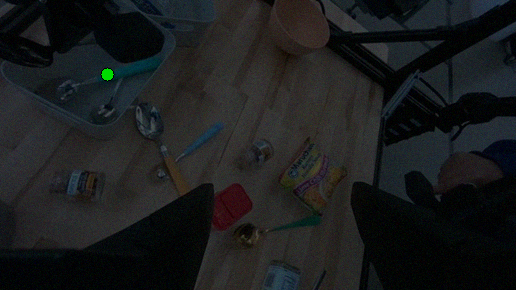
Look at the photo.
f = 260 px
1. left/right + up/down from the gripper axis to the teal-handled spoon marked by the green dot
25.6 centimetres to the left; 2.4 centimetres up.
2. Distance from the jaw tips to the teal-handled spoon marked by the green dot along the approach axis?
Roughly 33.3 centimetres.
